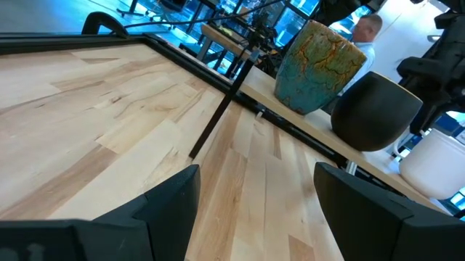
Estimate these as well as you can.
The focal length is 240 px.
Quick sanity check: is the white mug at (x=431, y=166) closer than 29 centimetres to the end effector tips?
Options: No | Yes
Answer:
No
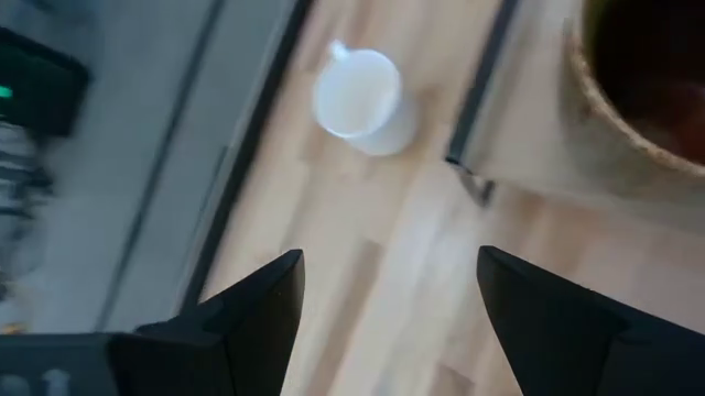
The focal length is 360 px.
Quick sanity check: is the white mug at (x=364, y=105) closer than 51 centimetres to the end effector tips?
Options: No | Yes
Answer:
Yes
